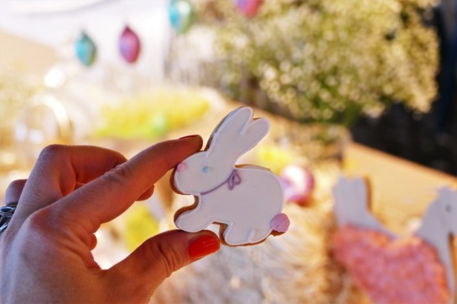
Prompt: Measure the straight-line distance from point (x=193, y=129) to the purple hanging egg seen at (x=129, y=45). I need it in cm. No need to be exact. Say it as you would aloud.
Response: fifteen centimetres

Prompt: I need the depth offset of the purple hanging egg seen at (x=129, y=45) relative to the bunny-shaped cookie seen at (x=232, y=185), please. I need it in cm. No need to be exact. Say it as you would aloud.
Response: fifty-four centimetres

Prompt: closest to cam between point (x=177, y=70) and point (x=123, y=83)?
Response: point (x=123, y=83)

